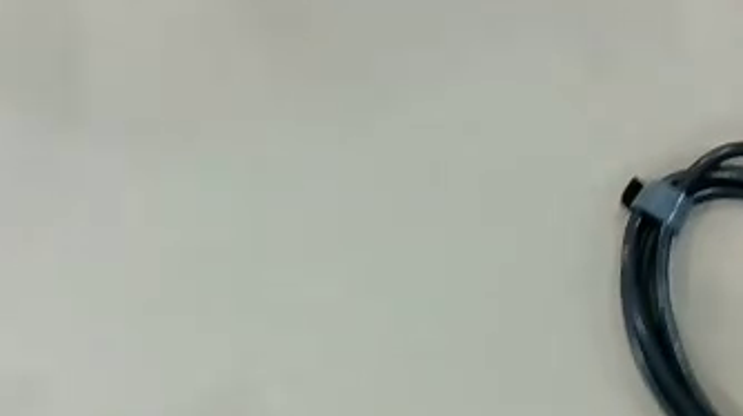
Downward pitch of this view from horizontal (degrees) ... 72
